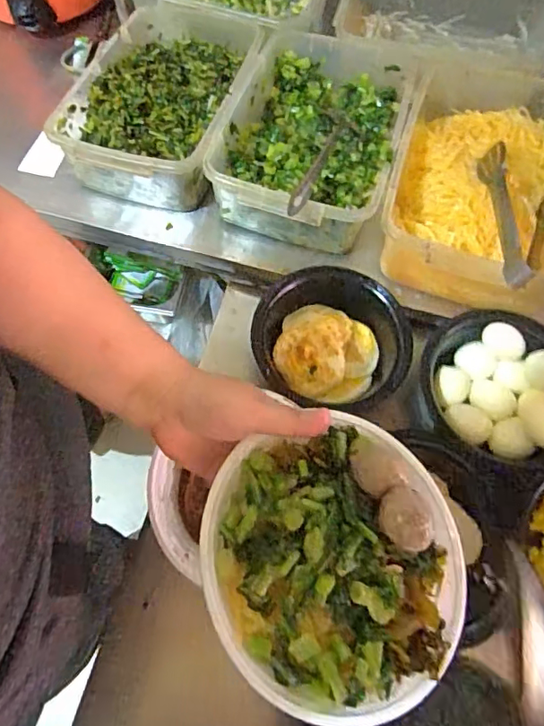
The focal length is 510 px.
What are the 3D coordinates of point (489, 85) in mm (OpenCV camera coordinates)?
(277, -358, 609)

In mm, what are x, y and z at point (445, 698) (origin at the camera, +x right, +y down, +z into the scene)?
(149, 282, 535)

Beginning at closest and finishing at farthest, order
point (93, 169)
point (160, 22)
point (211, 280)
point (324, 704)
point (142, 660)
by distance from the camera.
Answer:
point (324, 704), point (93, 169), point (160, 22), point (142, 660), point (211, 280)

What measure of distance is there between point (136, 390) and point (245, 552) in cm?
12.7

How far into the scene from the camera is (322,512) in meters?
0.352

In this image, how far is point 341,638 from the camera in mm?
338

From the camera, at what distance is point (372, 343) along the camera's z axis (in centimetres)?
59.4

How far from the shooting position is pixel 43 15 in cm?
71.1

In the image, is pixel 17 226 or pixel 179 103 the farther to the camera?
pixel 179 103

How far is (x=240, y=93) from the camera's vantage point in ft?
1.933

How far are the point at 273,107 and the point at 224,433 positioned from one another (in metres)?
0.511

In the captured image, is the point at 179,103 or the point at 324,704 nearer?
the point at 324,704

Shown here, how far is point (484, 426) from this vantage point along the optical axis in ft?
1.868

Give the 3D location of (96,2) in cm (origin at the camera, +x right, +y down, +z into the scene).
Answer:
(-29.4, -59.9, 72.3)

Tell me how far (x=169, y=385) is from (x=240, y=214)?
0.999 ft

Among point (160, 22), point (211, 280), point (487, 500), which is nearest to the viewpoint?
point (487, 500)

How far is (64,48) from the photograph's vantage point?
0.755 m

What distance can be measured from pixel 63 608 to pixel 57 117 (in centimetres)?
52.2

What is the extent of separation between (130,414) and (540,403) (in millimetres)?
414

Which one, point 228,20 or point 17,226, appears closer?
point 17,226

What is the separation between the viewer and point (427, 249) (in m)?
0.515

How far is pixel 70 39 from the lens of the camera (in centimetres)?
74.3

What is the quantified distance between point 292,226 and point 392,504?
351 millimetres
